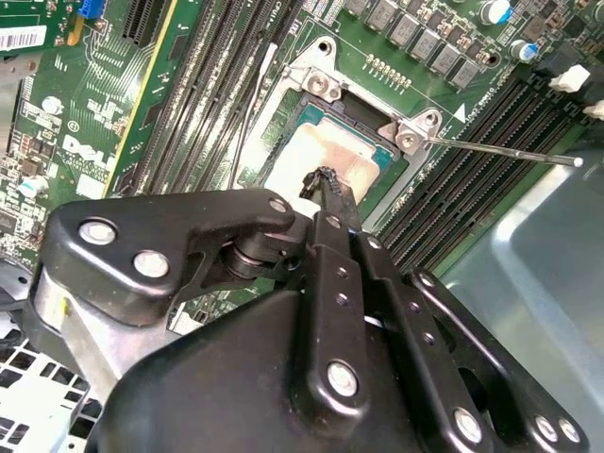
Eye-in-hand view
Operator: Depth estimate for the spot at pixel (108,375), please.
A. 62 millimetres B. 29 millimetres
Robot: A
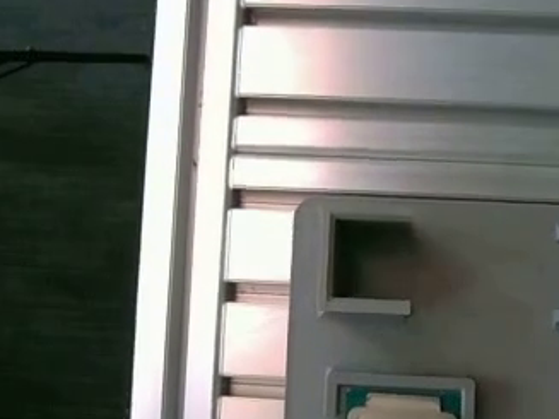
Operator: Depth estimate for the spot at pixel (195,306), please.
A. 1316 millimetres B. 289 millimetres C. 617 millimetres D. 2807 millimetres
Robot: B
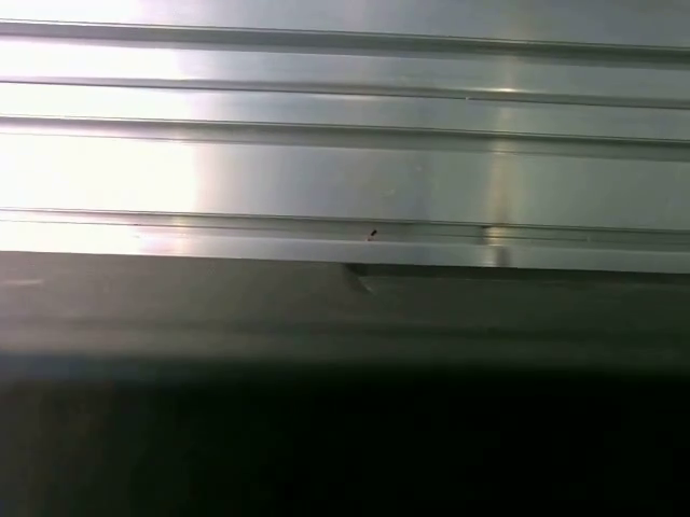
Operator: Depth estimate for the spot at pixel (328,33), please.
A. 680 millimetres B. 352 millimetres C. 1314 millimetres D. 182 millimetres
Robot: D
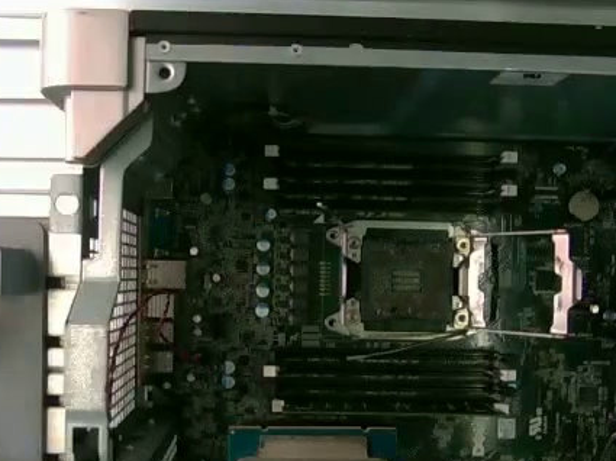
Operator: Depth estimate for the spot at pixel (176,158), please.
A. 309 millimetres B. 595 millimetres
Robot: A
